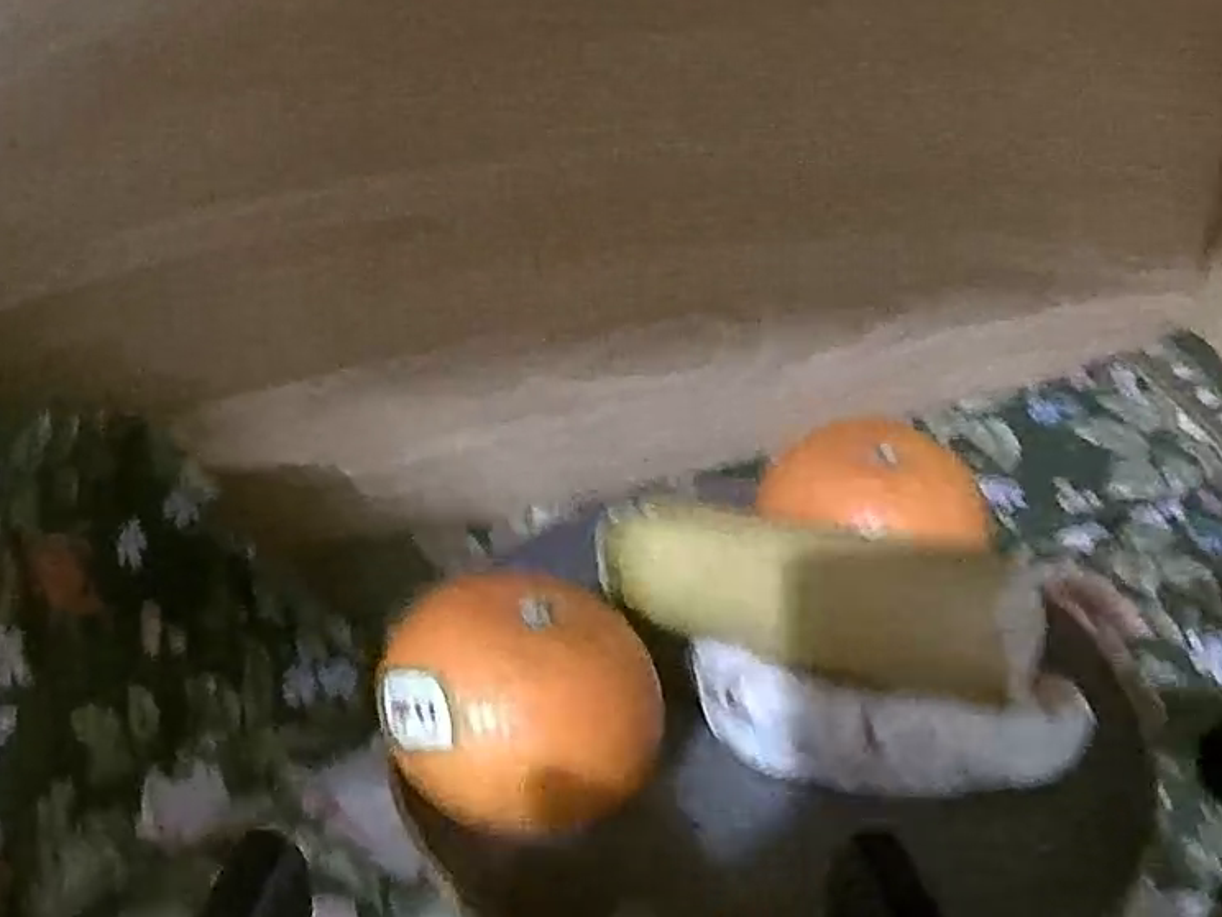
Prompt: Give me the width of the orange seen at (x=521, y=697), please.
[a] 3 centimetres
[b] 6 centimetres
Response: [b]

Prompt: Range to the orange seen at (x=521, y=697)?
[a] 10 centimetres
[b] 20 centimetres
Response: [b]

